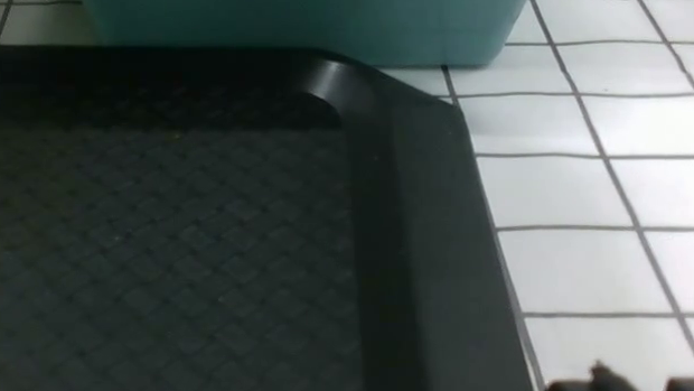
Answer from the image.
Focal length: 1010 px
<question>In three-dimensional space, how far apart are the surface at <371, 145> and the surface at <337, 341> (cm)? A rough figure will do. Tell me briefly.</question>
<answer>roughly 9 centimeters</answer>
<question>What distance is the surface at <161, 87> from the camera at (cm)? A rough figure will do. Tell me briefly.</question>
<answer>About 41 centimeters.</answer>
<question>the depth at the surface at <388, 90> (cm)? A rough figure will do. Tell me briefly.</question>
<answer>I'd estimate 38 centimeters.</answer>
